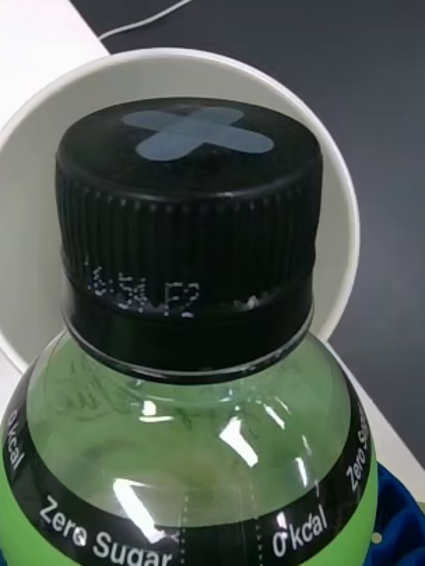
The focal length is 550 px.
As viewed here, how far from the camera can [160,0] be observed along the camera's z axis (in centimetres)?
140.9

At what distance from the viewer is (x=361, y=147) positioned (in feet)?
4.304

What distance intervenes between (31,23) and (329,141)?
0.429 m

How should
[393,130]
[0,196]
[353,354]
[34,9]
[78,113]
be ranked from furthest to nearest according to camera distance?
[393,130], [353,354], [34,9], [78,113], [0,196]

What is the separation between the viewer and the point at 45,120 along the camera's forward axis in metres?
0.313

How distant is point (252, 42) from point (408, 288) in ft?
2.358

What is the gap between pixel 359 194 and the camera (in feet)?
4.209

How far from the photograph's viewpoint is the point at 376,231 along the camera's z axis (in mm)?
1261

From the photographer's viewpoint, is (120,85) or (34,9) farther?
(34,9)

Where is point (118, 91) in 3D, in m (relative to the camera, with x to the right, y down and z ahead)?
(-0.057, -0.117, 0.329)

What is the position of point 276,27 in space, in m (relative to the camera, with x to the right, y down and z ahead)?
(0.162, -0.653, 1.390)

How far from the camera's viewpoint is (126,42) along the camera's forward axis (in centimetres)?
137.8

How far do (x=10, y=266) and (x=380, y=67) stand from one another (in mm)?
1279

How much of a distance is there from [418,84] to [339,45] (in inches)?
8.61

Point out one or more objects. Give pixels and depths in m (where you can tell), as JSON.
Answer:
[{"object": "black cap", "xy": [189, 203]}, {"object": "gray bin", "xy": [9, 239], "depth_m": 0.324}]

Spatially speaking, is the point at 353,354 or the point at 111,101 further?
the point at 353,354

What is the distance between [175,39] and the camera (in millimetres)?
1382

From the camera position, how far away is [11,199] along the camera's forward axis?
12.62 inches
